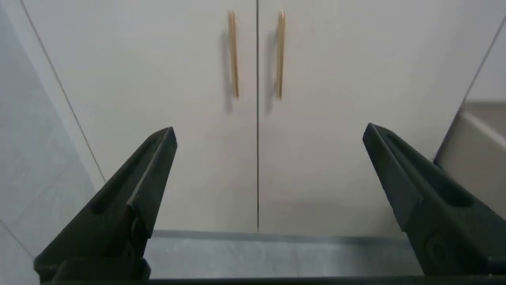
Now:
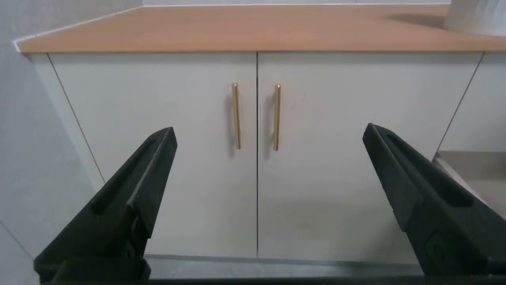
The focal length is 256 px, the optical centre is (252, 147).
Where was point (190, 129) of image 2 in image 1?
[182, 75]
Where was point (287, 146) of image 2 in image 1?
[292, 95]
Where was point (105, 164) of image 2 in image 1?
[89, 120]
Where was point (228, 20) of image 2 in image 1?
out of view
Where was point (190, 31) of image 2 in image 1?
out of view
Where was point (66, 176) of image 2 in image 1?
[43, 130]
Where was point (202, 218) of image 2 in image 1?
[197, 187]
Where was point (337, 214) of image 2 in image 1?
[346, 181]
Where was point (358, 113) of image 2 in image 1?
[373, 53]
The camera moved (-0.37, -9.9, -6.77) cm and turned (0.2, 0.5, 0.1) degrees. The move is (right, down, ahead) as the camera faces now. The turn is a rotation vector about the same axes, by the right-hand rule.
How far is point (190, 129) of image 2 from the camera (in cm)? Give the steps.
Same point in image 1: (182, 75)
Lens distortion: small
With the camera's turn undone = (182, 75) rotated by (-0.2, -0.5, -0.1) degrees = (180, 76)
Disparity in y = 76 - 129 = -53 px
Pixels from centre = 76 - 147 = -71 px
Depth = (focal length · move down - pixels from centre · move ahead) / disparity = (256 · (-9.9) - (-71) · (-6.77)) / (-53) = (-2534.4 - 480.67) / (-53) = -3015.07 / (-53) = 56.9 cm
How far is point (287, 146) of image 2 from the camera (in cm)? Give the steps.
Same point in image 1: (292, 95)
Lens distortion: small
With the camera's turn undone = (292, 95) rotated by (-0.2, -0.5, -0.1) degrees = (290, 96)
Disparity in y = 96 - 146 = -50 px
Pixels from centre = 96 - 147 = -51 px
Depth = (focal length · move down - pixels from centre · move ahead) / disparity = (256 · (-9.9) - (-51) · (-6.77)) / (-50) = (-2534.4 - 345.27) / (-50) = -2879.67 / (-50) = 57.6 cm
